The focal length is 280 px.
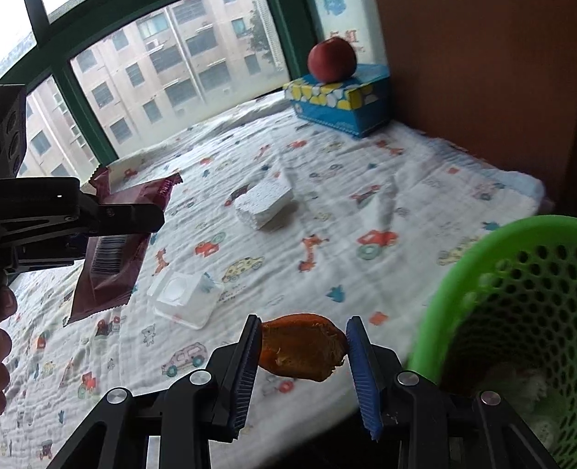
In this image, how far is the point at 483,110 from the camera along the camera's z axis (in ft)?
0.877

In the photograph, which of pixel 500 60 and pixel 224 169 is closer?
pixel 500 60

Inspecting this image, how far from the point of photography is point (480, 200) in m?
0.257

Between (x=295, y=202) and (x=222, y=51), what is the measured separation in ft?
1.971

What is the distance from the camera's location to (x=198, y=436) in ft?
0.173

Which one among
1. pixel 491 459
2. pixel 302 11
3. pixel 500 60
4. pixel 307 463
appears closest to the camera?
pixel 491 459

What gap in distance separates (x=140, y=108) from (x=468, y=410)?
2.792ft

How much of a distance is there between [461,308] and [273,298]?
167mm

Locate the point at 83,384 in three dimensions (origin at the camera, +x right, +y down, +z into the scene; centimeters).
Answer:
(-25.8, 17.8, 24.7)

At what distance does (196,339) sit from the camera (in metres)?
0.256

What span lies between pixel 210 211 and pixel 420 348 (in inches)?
13.95

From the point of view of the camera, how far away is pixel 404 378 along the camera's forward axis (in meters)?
0.072

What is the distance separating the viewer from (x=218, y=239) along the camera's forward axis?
1.184ft

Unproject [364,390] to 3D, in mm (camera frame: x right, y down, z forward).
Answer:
(24, 50, 80)

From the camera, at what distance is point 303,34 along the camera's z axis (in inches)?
26.80

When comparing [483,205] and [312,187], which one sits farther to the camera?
[312,187]

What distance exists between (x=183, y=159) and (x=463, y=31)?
613 millimetres

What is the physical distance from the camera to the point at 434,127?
36.6cm

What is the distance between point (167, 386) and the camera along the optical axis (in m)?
0.224

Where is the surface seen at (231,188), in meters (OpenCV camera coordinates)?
(-0.093, -0.074, 0.449)

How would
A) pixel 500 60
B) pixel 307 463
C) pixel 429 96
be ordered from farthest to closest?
pixel 429 96 > pixel 500 60 > pixel 307 463

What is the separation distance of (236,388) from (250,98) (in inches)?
33.35

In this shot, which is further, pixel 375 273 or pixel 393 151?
pixel 393 151
